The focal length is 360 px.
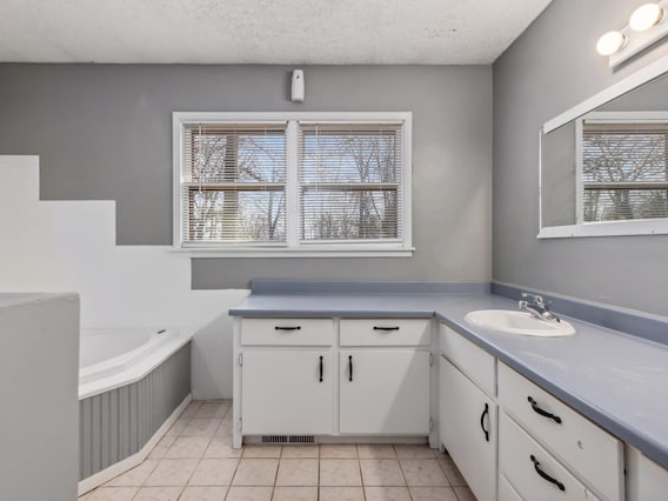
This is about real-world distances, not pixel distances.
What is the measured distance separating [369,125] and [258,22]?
3.28 ft

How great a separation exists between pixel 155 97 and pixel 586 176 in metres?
2.77

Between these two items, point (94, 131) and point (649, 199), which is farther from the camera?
point (94, 131)

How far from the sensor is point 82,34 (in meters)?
2.23

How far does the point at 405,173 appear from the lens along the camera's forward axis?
105 inches

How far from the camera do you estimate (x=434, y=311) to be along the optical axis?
2.04 meters

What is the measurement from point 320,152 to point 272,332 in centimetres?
138

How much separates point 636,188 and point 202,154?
2.53 meters

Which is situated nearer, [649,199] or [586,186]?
[649,199]

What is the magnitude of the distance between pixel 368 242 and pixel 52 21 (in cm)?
244

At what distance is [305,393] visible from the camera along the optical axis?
2.05 meters

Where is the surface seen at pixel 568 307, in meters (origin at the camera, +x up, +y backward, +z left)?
(-0.29, -1.84, -1.17)

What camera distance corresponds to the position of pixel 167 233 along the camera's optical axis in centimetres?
261

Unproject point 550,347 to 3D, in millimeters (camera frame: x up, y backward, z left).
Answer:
(-354, -1334, -789)

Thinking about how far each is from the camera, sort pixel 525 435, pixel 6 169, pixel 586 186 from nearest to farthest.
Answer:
pixel 525 435 < pixel 586 186 < pixel 6 169

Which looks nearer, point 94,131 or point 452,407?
point 452,407

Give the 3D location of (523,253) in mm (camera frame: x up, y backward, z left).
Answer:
(-18, -2289, -1189)

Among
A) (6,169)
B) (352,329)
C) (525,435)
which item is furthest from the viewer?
(6,169)

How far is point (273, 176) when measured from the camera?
2.65 m

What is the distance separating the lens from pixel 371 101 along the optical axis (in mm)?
2659

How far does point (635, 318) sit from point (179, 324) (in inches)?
105

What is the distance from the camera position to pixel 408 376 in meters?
2.05

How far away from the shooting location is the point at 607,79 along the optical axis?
1633 millimetres
